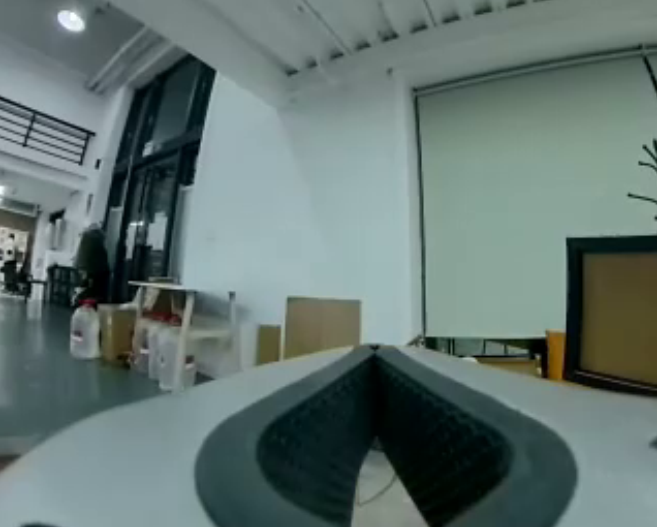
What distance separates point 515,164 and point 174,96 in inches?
212.57

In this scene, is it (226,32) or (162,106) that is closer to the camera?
(226,32)

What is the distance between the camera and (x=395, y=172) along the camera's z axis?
2.048 m

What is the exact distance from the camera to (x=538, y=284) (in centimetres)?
169.2

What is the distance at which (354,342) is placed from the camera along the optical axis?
2.127 metres

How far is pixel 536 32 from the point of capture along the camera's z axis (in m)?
1.414

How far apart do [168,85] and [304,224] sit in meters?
4.756

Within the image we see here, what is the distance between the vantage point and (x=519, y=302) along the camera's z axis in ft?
5.757

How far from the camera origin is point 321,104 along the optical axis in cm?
246.3

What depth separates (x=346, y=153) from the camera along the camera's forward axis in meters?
2.283

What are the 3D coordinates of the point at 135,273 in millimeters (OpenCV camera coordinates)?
(-3056, 257, 4742)

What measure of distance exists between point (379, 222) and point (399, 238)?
0.192 meters

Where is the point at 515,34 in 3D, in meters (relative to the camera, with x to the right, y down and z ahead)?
(1.230, -1.491, 1.480)

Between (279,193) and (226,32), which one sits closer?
(226,32)

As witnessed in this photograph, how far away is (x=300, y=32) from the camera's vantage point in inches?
78.53

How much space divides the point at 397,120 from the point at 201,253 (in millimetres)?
2311

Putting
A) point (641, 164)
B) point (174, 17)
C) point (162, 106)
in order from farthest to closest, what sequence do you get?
point (162, 106), point (174, 17), point (641, 164)

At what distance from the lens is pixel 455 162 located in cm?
201.3

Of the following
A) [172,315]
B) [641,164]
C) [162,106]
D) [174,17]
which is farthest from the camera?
[162,106]

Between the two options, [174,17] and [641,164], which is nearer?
[641,164]

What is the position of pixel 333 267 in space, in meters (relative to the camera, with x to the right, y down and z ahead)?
(0.035, 0.031, 2.277)

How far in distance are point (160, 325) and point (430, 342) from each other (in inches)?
82.34

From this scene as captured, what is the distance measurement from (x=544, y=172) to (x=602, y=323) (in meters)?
2.018
